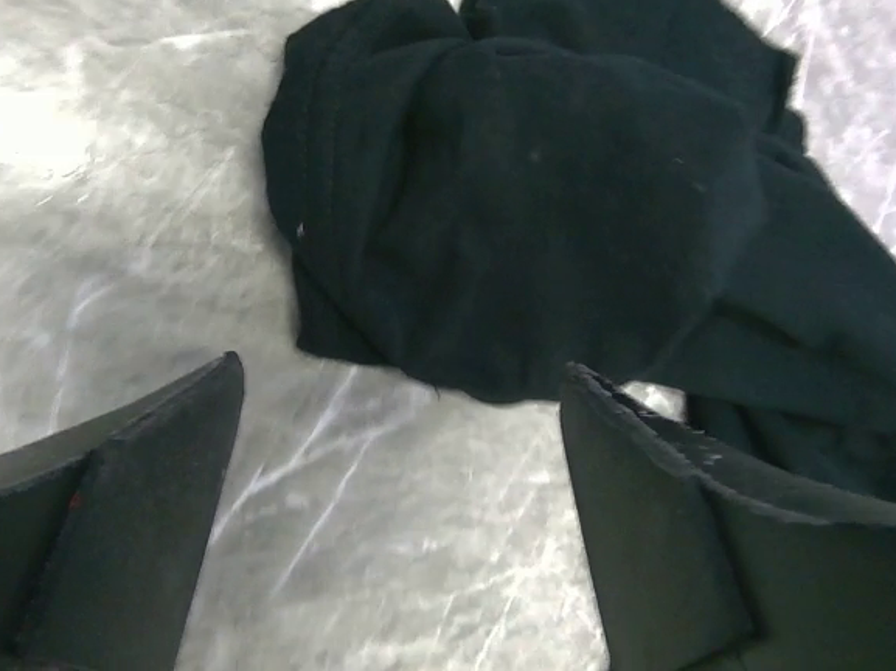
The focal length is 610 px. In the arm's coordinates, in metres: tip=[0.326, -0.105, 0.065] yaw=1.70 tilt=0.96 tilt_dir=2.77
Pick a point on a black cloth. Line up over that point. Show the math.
Black cloth: pixel (527, 182)
Spot straight below the gripper: (316, 348)
Gap right in the image ≈ 0.041 m
Gap up in the image ≈ 0.049 m
Image right, in the arm's axes = (cos(yaw), sin(yaw)) = (cos(1.70), sin(1.70)) = (-0.129, 0.992)
Image up, in the arm's axes = (-sin(yaw), cos(yaw)) = (-0.992, -0.129)
Move = gap right × image right + gap up × image up = 0.041 × (-0.129, 0.992) + 0.049 × (-0.992, -0.129) = (-0.054, 0.034) m
Target = tip + move = (0.326, -0.105) + (-0.054, 0.034) = (0.272, -0.071) m
Distance to move = √((-0.054)² + 0.034²) = 0.064 m
Already lined up (within 0.02 m)? 0.064 ≥ 0.02, so no
